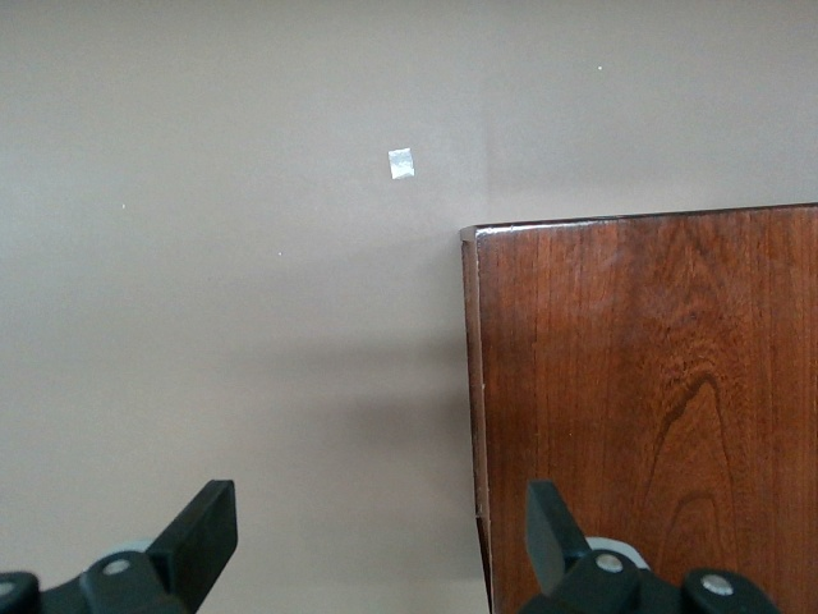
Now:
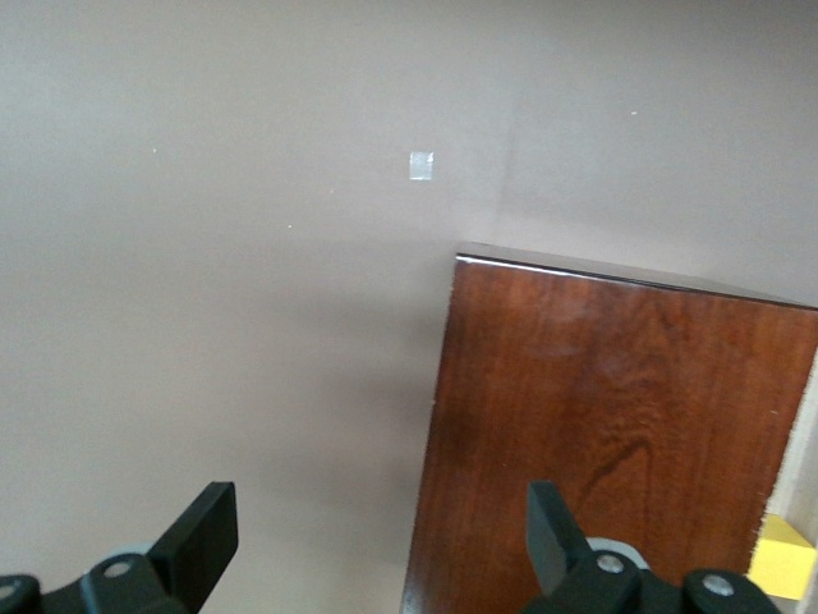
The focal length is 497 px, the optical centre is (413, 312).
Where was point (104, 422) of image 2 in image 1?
[124, 502]
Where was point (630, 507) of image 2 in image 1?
[708, 447]
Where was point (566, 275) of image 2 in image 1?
[591, 224]
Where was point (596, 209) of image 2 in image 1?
[584, 168]
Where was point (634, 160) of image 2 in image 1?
[610, 113]
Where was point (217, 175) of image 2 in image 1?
[196, 217]
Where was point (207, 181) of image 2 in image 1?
[186, 225]
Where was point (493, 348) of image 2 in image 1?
[534, 315]
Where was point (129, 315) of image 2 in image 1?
[130, 382]
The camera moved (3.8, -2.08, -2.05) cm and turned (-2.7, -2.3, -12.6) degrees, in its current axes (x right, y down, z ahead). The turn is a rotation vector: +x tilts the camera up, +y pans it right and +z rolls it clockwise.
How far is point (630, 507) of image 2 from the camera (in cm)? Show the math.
In image 1: (708, 447)
Lens distortion: small
With the camera's turn undone = (708, 447) rotated by (2.7, 2.3, 12.6) degrees = (696, 489)
Shift in x = 696 − 630 = 66 px
Pixels from centre = 696 − 413 = 283 px
Depth = (focal length × move right − pixels from centre × move ahead) / shift = (497 × 3.8 − 283 × (-2.05)) / 66 = (1888.6 − (-580.15)) / 66 = 2468.75 / 66 = 37.4 cm
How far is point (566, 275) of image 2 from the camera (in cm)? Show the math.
In image 1: (591, 224)
Lens distortion: small
With the camera's turn undone = (591, 224) rotated by (2.7, 2.3, 12.6) degrees = (633, 243)
Shift in x = 633 − 566 = 67 px
Pixels from centre = 633 − 413 = 220 px
Depth = (focal length × move right − pixels from centre × move ahead) / shift = (497 × 3.8 − 220 × (-2.05)) / 67 = (1888.6 − (-451)) / 67 = 2339.6 / 67 = 34.9 cm
